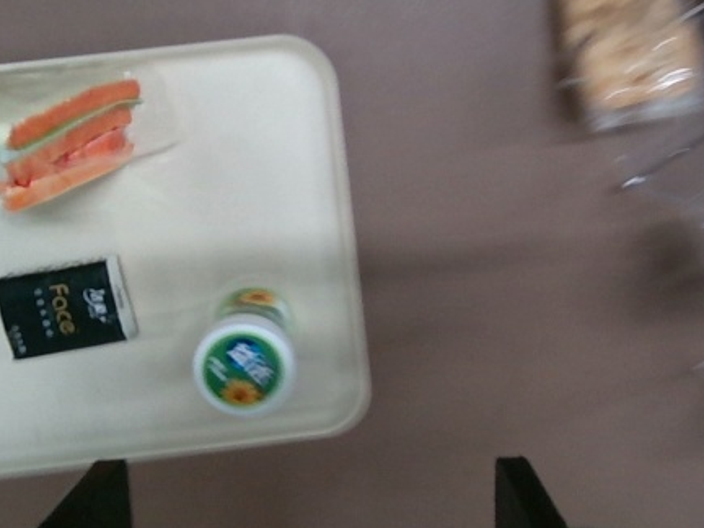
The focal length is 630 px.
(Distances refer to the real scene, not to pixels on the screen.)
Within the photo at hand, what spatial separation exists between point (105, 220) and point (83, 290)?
0.049m

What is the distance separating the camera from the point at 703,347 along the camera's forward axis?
1.490 ft

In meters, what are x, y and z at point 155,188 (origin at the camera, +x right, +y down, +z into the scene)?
(-0.125, -0.049, 0.401)

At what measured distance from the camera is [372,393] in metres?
0.446

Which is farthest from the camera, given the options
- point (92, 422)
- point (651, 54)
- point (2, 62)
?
point (92, 422)

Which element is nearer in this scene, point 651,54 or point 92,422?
point 651,54

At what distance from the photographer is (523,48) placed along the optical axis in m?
0.396

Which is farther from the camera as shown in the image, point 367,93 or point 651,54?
point 367,93

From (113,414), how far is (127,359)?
42mm

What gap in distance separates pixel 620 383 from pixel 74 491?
1.374 ft

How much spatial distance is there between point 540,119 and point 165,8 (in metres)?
0.246

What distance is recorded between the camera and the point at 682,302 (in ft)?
1.459

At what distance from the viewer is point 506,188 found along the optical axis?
417mm

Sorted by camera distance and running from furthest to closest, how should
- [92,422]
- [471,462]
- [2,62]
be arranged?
[471,462] → [92,422] → [2,62]

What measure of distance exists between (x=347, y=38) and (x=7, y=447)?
1.181 ft

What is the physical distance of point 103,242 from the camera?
1.334ft

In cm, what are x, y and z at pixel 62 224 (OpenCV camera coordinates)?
(-18.5, -2.6, 40.2)

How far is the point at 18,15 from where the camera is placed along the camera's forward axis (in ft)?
1.225

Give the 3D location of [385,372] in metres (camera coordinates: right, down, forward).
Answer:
(0.024, 0.076, 0.442)

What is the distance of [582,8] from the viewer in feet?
1.199

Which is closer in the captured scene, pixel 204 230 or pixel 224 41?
pixel 224 41

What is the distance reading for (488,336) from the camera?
1.447ft

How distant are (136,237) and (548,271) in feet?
0.910
